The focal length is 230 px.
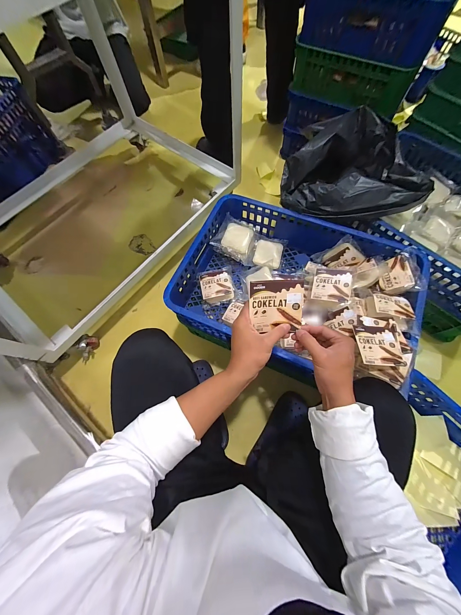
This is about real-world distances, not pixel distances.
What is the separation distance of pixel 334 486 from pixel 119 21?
2004mm

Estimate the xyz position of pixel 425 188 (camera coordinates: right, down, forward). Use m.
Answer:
(0.513, -0.314, 0.593)

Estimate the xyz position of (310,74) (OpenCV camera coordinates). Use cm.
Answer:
(29.9, -86.8, 84.2)

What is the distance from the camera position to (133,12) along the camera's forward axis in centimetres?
136.2

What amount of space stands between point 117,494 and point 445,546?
84.5 centimetres

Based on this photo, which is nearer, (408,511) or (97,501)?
(97,501)

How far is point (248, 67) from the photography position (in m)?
1.481

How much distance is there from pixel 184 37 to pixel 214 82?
79.1 centimetres

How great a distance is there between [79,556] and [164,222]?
1.061 metres

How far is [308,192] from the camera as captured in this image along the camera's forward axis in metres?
0.650

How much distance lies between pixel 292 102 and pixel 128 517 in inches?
52.01

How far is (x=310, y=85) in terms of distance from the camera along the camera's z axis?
866 mm

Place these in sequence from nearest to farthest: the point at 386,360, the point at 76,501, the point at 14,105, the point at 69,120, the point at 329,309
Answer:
the point at 76,501
the point at 386,360
the point at 329,309
the point at 14,105
the point at 69,120

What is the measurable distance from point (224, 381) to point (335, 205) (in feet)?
1.872

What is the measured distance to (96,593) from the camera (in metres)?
0.135

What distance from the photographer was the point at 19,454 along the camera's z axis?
1.821ft

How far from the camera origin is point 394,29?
665 millimetres

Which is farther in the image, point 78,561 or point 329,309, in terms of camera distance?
point 329,309

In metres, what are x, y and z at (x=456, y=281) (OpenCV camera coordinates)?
(0.608, -0.071, 0.609)

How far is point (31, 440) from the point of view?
61.6 centimetres

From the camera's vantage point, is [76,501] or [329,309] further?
[329,309]

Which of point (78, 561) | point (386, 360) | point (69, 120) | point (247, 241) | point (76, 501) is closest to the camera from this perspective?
point (78, 561)

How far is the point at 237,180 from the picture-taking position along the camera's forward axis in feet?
2.973
